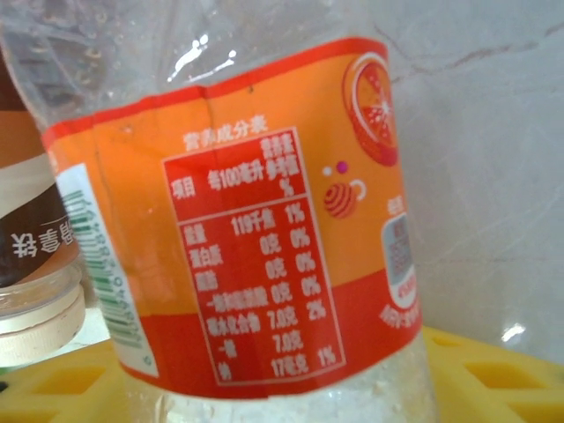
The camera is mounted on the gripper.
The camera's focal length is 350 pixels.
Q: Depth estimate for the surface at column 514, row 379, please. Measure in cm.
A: 6.8
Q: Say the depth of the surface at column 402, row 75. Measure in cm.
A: 8.1
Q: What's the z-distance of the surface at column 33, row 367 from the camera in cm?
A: 6.8
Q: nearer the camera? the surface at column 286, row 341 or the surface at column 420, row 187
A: surface at column 286, row 341
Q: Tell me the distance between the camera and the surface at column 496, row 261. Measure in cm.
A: 8.3
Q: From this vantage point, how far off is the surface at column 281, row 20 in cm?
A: 8.5
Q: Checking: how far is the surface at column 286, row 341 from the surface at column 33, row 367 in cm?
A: 5.4
